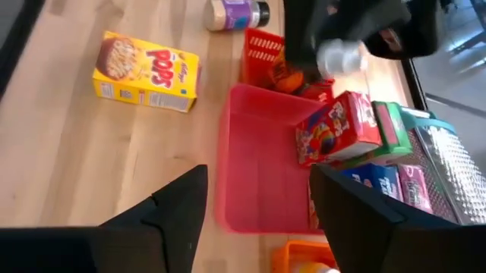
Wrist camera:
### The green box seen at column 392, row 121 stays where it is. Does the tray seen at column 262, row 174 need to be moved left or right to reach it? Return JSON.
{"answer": "right"}

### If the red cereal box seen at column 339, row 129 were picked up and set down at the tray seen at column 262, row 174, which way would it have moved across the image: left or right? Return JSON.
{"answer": "left"}

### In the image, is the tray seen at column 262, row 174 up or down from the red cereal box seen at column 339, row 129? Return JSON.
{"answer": "down"}

